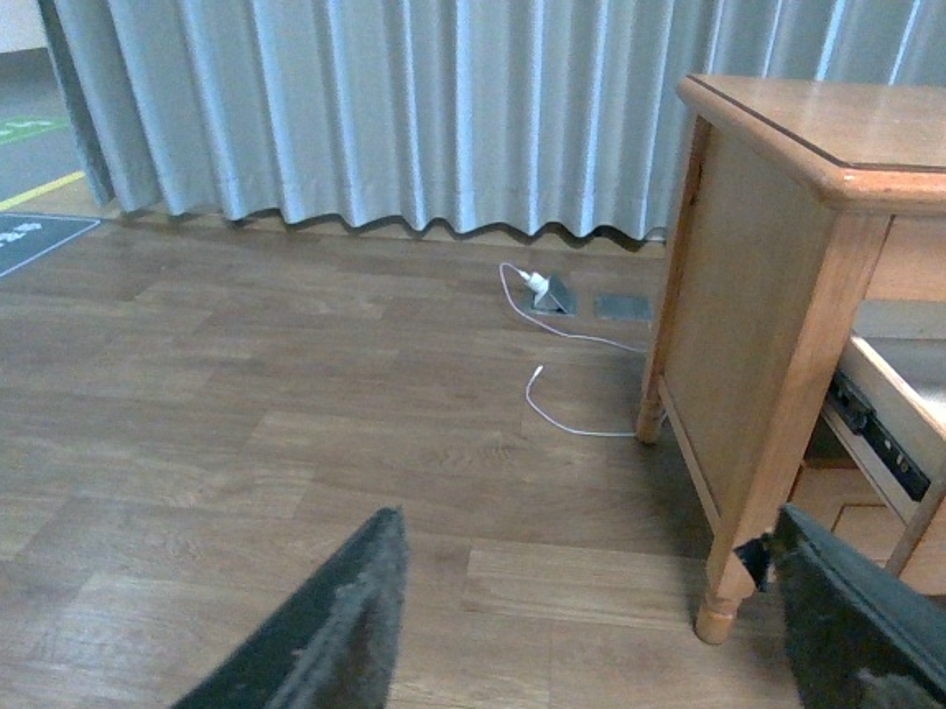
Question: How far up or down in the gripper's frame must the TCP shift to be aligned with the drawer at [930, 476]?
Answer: Go 17.1 cm down.

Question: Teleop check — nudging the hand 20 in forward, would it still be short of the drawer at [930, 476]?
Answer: no

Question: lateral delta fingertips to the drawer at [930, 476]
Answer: Something like 25.0 cm right.

